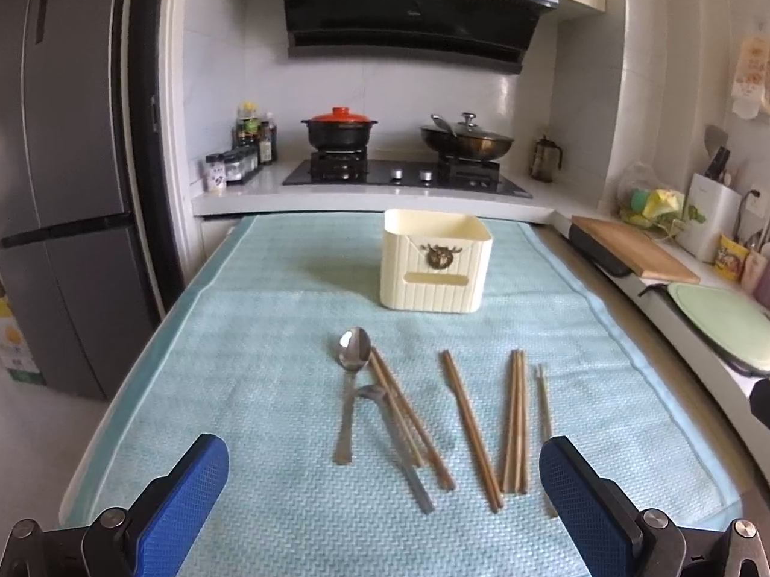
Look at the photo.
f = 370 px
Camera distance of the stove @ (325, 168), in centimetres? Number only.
108.5
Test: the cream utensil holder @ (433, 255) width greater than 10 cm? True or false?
True
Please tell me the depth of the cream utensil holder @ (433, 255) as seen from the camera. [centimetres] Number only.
51.9
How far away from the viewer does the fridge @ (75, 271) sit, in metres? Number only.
0.912
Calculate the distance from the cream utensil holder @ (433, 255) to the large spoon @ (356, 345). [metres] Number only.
0.170
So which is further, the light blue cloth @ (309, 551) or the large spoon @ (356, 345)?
large spoon
